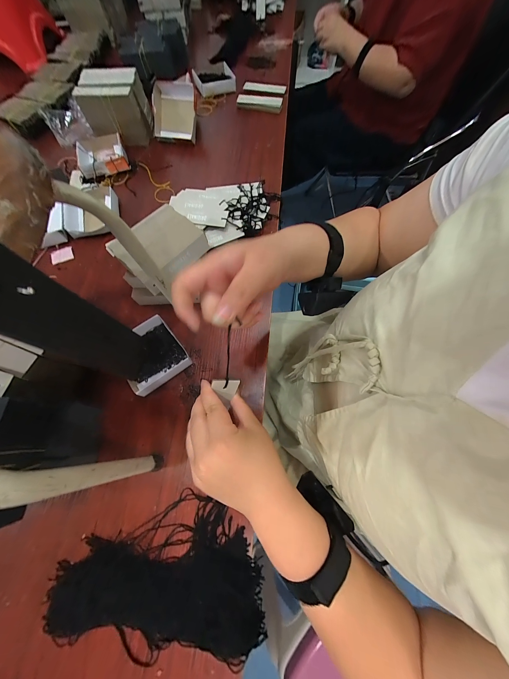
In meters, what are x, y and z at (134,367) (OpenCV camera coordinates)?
(-0.203, 0.047, 0.381)

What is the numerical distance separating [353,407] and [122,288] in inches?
18.35

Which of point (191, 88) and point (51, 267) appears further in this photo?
point (191, 88)

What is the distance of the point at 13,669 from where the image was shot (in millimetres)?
267

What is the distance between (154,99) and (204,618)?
106.7cm

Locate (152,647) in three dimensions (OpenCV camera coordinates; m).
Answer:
(-0.122, 0.367, 0.268)

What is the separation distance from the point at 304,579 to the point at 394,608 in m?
0.088

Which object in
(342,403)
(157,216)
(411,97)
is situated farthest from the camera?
(411,97)

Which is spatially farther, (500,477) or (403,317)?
(403,317)

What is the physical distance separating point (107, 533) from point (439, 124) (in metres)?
1.528

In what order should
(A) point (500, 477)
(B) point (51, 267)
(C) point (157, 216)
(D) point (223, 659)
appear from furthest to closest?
1. (B) point (51, 267)
2. (C) point (157, 216)
3. (D) point (223, 659)
4. (A) point (500, 477)

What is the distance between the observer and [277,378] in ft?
1.743

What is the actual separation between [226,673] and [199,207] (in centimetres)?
69.3

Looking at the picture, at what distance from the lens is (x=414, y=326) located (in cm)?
17.3

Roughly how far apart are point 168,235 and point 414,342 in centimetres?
37.6

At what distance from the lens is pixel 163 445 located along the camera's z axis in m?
0.352

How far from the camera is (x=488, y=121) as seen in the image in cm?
78.4

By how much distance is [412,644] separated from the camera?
18.2 cm

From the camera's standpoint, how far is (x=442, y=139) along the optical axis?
32.75 inches

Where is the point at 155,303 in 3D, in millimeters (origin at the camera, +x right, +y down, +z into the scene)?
(-191, -69, 433)

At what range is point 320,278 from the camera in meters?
0.282

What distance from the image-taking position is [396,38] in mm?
681

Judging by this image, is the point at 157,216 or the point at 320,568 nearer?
the point at 320,568
